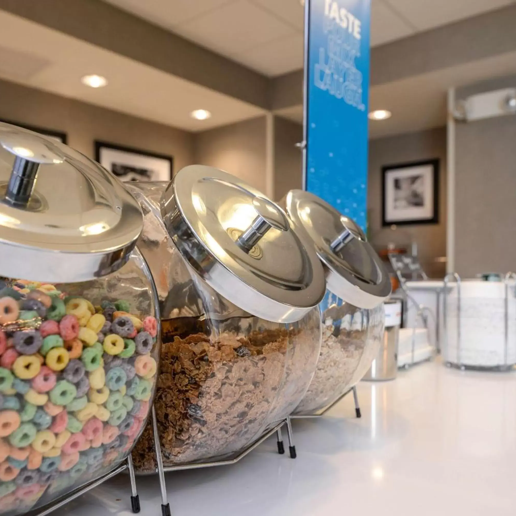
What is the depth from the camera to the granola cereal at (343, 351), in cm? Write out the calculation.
Opposite edges: (346, 302), (313, 415)
Actual size parallel to the image plane ≈ 16.6 cm
Size in pixels = √((346 − 313)² + (415 − 302)²) = 118 px
Focal length ≈ 470 px
Distance = focal length × actual size / size in pixels = 470 × 16.6 / 118 = 66.1 cm
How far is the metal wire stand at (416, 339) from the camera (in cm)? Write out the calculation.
Opposite edges: (409, 303), (408, 367)
Actual size parallel to the image plane ≈ 20.2 cm
Size in pixels = √((409 − 408)² + (367 − 303)²) = 64 px
Distance = focal length × actual size / size in pixels = 470 × 20.2 / 64 = 148.3 cm
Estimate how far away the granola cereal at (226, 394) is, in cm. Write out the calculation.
Opposite edges: (135, 469), (311, 316)
Actual size parallel to the image plane ≈ 21.6 cm
Size in pixels = √((311 − 135)² + (469 − 316)²) = 233 px
Distance = focal length × actual size / size in pixels = 470 × 21.6 / 233 = 43.6 cm
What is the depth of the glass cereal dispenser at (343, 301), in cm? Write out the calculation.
Opposite edges: (308, 191), (318, 415)
Actual size parallel to the image plane ≈ 31.3 cm
Size in pixels = √((318 − 308)² + (415 − 191)²) = 224 px
Distance = focal length × actual size / size in pixels = 470 × 31.3 / 224 = 65.7 cm
